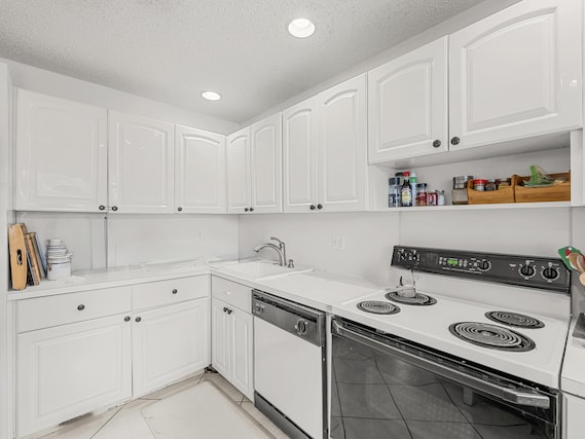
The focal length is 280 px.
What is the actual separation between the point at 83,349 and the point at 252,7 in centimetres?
224

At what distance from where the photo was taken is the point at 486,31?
1.14 meters

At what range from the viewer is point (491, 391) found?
85 cm

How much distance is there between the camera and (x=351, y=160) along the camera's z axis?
1.70 metres

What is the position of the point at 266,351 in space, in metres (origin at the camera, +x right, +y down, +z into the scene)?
(-0.16, 0.82, 1.78)

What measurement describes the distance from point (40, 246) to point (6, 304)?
59 centimetres

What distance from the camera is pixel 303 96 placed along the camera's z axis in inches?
98.8

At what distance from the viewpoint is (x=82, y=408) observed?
183 cm

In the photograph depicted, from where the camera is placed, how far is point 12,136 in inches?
69.6

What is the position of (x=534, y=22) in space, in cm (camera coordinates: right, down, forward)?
(91, -75, 103)

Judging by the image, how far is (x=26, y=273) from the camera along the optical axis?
1690 mm

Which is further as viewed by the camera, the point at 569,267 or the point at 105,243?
the point at 105,243

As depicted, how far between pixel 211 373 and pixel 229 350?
0.46 meters

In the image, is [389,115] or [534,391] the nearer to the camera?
[534,391]

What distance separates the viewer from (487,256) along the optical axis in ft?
4.48

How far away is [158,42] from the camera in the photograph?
180 cm

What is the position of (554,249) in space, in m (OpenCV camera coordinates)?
(1.17, 0.13, 1.22)

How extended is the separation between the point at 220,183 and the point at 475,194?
6.99 feet

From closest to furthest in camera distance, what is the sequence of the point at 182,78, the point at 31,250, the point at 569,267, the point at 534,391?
the point at 534,391 → the point at 569,267 → the point at 31,250 → the point at 182,78

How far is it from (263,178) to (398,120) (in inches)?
47.8

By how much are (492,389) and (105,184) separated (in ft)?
8.14

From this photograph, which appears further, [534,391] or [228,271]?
[228,271]

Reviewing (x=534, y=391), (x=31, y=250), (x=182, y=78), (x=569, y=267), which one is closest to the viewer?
(x=534, y=391)
